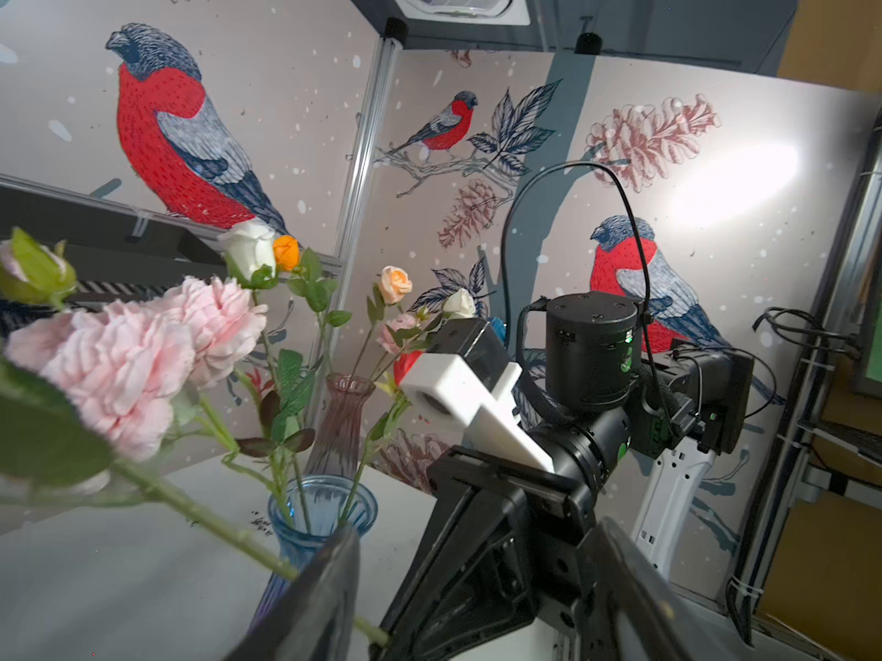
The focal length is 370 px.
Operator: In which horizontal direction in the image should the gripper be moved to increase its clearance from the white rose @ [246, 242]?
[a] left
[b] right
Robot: [b] right
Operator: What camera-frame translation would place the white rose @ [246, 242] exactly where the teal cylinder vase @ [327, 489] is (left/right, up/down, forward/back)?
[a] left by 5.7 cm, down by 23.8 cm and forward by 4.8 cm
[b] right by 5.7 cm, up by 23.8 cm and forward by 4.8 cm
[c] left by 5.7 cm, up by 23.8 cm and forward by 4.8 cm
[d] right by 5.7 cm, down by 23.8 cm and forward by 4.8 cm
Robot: [d] right by 5.7 cm, down by 23.8 cm and forward by 4.8 cm
